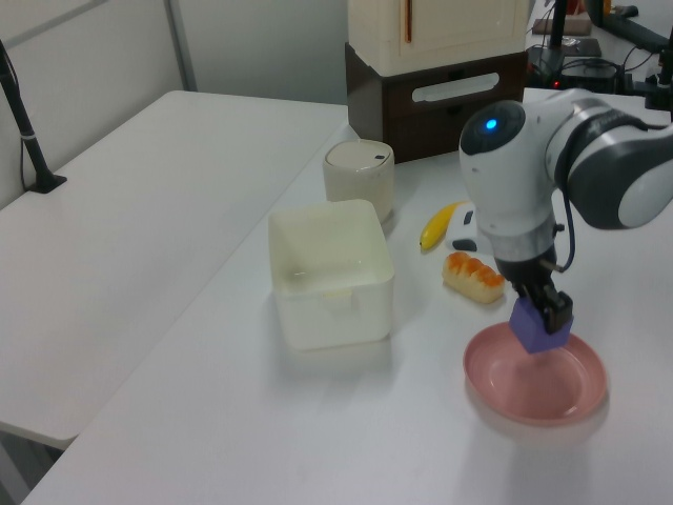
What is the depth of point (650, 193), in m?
0.61
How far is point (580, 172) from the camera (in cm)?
63.5
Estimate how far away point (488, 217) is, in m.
0.72
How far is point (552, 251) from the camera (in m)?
0.78
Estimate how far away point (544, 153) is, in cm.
68.3
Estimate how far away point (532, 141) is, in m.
0.65
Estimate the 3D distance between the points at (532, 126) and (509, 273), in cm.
20.9
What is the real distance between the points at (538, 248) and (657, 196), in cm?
15.8
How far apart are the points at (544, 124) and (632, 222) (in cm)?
13.2
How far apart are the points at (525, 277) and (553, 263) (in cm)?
4.0
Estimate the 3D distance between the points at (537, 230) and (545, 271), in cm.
8.4
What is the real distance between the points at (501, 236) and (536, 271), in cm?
8.7
